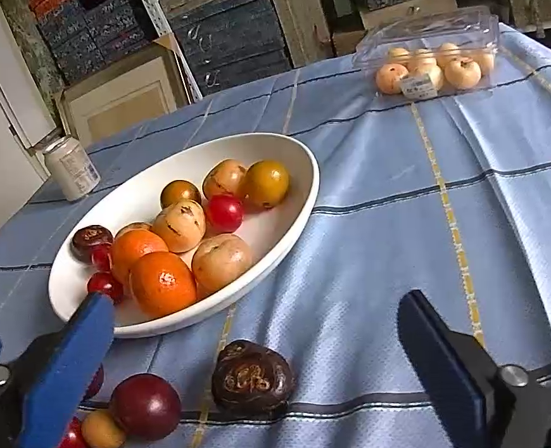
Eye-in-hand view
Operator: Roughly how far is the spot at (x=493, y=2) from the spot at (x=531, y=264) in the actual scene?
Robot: ~51.1 inches
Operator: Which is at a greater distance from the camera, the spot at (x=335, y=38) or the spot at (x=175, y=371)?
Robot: The spot at (x=335, y=38)
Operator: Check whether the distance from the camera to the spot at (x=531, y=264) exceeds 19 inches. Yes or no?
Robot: No
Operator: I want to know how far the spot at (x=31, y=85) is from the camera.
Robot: ~55.1 inches
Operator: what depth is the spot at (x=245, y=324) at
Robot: ~9.8 inches
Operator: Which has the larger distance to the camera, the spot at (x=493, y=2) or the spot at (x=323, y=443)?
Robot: The spot at (x=493, y=2)
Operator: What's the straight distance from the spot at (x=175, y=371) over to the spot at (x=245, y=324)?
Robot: ~2.2 inches
